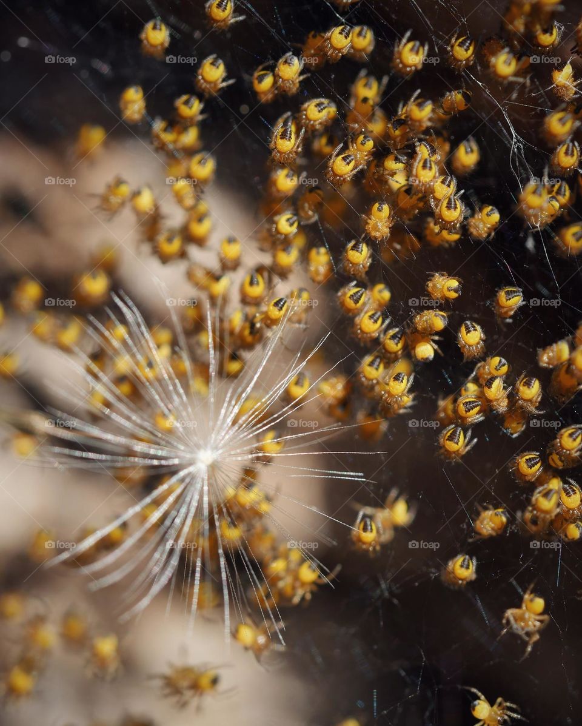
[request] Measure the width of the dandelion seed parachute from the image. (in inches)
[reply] 0.6 in
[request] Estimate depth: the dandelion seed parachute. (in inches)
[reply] 1.7 in
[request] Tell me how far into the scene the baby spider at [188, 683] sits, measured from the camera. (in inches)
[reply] 1.7 in
